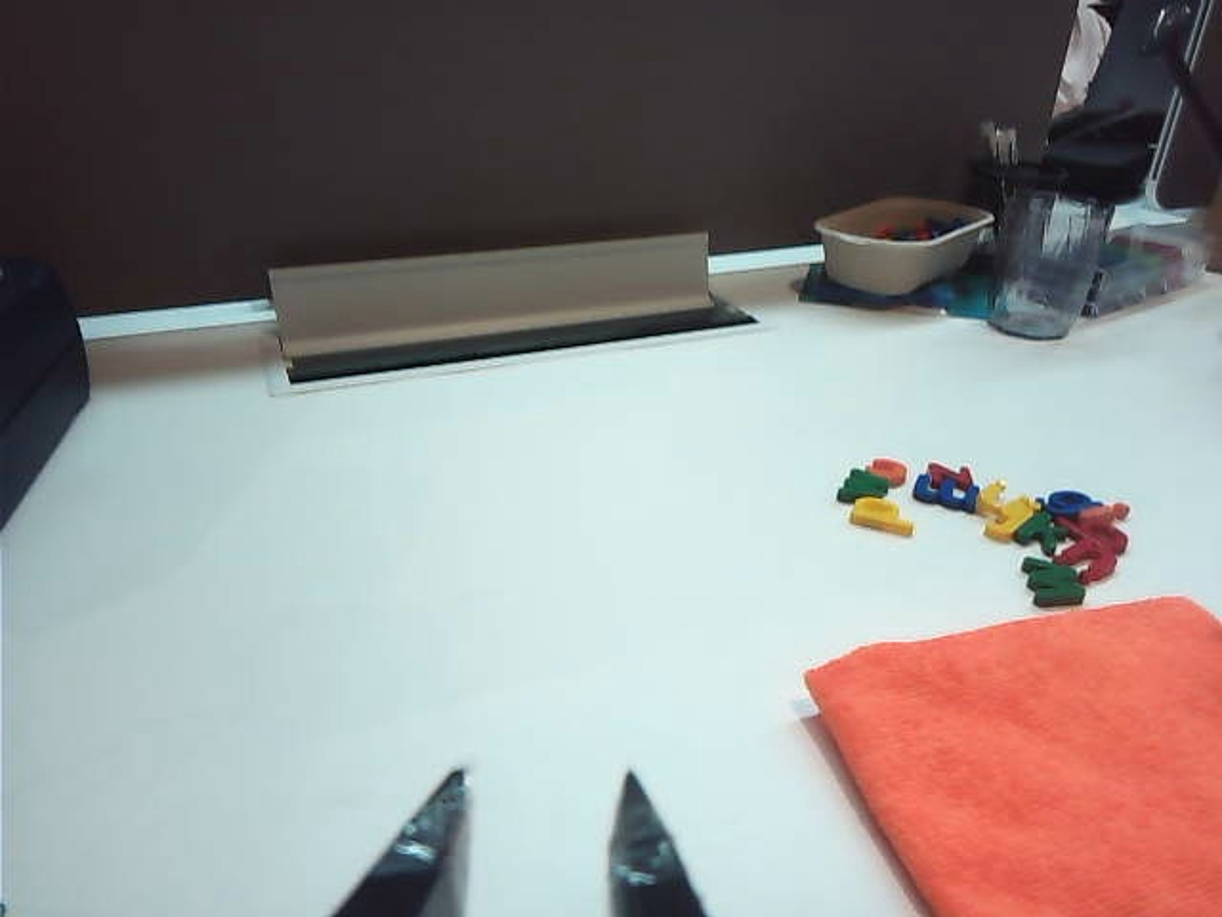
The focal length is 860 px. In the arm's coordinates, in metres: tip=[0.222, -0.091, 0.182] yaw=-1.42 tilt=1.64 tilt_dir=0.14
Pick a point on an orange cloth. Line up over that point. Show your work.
Orange cloth: pixel (1051, 747)
Spot straight below the gripper: below the picture
Gap right in the picture ≈ 0.150 m
Gap up in the picture ≈ 0.162 m
Picture right, in the arm's axes = (cos(yaw), sin(yaw)) = (cos(-1.42), sin(-1.42)) = (0.150, -0.989)
Picture up, in the arm's axes = (-sin(yaw), cos(yaw)) = (0.989, 0.150)
Move = gap right × picture right + gap up × picture up = 0.150 × (0.150, -0.989) + 0.162 × (0.989, 0.150) = (0.183, -0.124) m
Goal = tip + move = (0.222, -0.091) + (0.183, -0.124) = (0.405, -0.215) m
Length of the move = √(0.183² + (-0.124)²) = 0.221 m
Lined up already (within 0.02 m)? 0.221 ≥ 0.02, so no
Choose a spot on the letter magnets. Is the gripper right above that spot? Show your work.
Letter magnets: pixel (995, 530)
Spot straight below the gripper: below the picture
Gap right in the picture ≈ 0.191 m
Gap up in the picture ≈ 0.319 m
Picture right, in the arm's axes = (cos(yaw), sin(yaw)) = (cos(-1.42), sin(-1.42)) = (0.150, -0.989)
Picture up, in the arm's axes = (-sin(yaw), cos(yaw)) = (0.989, 0.150)
Move = gap right × picture right + gap up × picture up = 0.191 × (0.150, -0.989) + 0.319 × (0.989, 0.150) = (0.344, -0.141) m
Goal = tip + move = (0.222, -0.091) + (0.344, -0.141) = (0.566, -0.232) m
Length of the move = √(0.344² + (-0.141)²) = 0.372 m
Lined up (within 0.02 m)? 0.372 ≥ 0.02, so no
